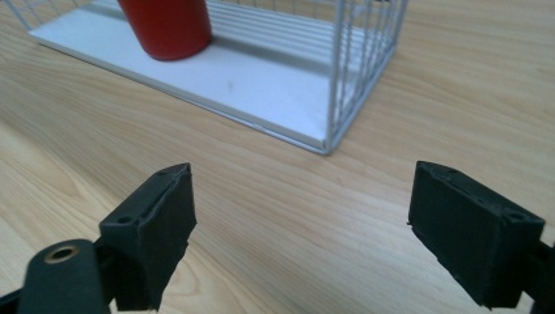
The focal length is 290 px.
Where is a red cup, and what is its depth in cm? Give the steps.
Pixel: (168, 26)
Edges: (134, 30), (211, 30)
Size in pixels = 211 - 134 = 77 px
Real size ~ 7.0 cm
Distance = focal length * real size / size in pixels = 290 * 7.0 / 77 = 26.4 cm
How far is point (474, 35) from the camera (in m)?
0.289
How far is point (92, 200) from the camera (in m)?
0.197
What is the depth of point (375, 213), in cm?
17.6
